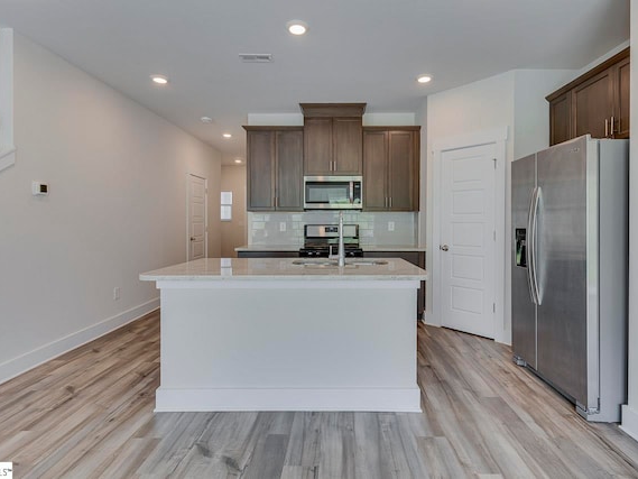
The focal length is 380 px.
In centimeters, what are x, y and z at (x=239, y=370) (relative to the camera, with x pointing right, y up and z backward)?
(-49, -82, -234)

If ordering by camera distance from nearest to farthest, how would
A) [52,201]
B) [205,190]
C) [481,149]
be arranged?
1. [52,201]
2. [481,149]
3. [205,190]

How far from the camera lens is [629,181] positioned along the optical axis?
2124 millimetres

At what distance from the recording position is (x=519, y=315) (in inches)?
117

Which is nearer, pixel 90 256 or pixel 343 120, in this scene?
pixel 90 256

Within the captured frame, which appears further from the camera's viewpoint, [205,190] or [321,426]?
[205,190]

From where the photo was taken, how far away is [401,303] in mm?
2329

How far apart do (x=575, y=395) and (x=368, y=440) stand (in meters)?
1.34

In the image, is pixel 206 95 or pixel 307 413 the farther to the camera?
pixel 206 95

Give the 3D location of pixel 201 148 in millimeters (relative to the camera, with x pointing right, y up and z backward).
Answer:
(-2080, 1605, -6648)

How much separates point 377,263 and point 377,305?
599mm

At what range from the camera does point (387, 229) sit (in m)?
5.06

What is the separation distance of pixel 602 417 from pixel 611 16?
106 inches

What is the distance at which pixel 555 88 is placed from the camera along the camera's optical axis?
142 inches

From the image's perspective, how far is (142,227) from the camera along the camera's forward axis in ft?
15.4

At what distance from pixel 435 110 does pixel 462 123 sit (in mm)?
397

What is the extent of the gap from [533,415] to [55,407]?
2935 millimetres

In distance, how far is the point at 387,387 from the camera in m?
2.32

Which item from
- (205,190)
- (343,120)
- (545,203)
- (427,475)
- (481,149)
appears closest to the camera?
(427,475)

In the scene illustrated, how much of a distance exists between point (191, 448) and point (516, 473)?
61.8 inches

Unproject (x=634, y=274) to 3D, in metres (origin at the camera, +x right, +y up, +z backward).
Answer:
(1.71, -0.19, -2.04)

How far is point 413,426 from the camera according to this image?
212cm

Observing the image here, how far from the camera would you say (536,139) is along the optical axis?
360 cm
